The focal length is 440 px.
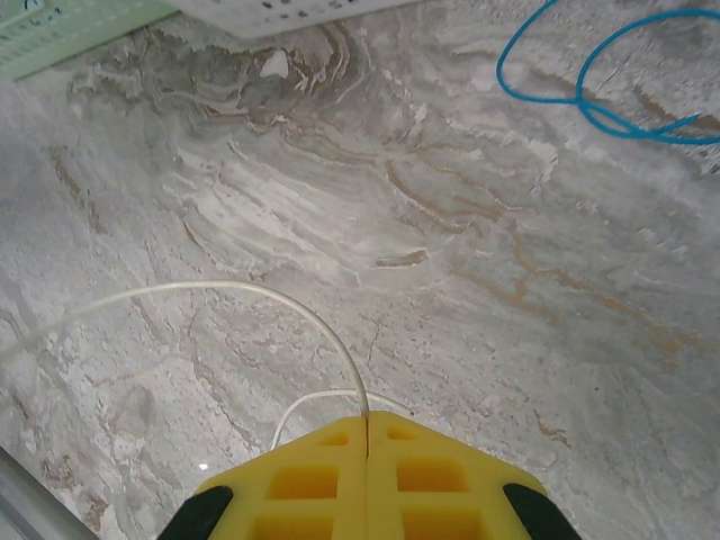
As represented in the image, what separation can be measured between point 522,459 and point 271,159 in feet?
0.626

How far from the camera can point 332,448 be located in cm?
7.6

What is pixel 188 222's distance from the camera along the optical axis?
26.5cm

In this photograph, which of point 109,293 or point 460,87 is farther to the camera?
point 109,293

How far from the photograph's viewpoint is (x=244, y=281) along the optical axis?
236 mm

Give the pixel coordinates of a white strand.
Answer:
(226,285)

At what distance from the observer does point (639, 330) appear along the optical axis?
15.1cm

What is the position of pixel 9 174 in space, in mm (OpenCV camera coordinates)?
(-307, -83, 379)

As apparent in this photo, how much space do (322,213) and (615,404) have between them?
15.0cm

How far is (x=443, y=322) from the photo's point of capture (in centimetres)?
18.3

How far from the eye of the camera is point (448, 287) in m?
0.185

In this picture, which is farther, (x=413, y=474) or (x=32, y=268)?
(x=32, y=268)

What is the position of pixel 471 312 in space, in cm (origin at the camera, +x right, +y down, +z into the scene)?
(4.5, 1.7, 17.9)

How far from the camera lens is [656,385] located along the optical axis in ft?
0.479

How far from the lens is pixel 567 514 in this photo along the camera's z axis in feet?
0.492

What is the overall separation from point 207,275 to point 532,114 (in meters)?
0.185

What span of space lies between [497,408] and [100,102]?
356 millimetres

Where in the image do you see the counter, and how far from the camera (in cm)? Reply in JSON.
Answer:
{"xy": [473, 338], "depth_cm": 17.6}

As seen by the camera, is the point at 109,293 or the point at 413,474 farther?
the point at 109,293
